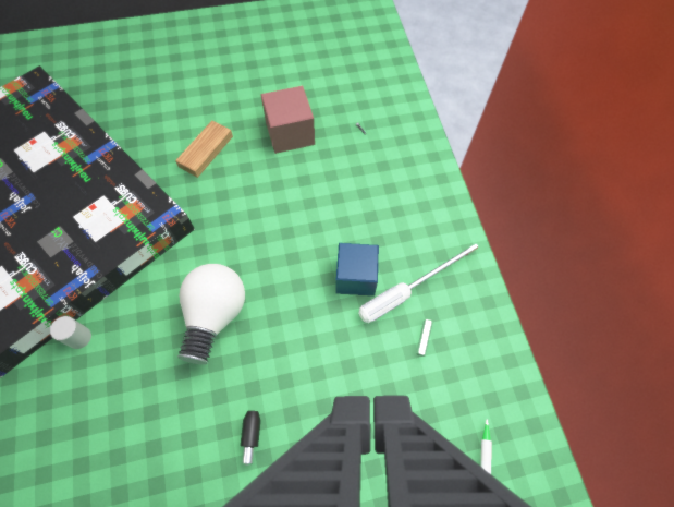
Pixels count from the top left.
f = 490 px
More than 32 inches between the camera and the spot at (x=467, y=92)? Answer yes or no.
yes
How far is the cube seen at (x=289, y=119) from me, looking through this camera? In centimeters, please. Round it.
49
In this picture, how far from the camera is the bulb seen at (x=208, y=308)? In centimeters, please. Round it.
41
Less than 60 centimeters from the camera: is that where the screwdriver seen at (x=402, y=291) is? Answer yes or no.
yes
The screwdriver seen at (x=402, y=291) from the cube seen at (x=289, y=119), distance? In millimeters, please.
206
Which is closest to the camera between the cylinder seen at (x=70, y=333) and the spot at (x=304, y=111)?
cylinder seen at (x=70, y=333)
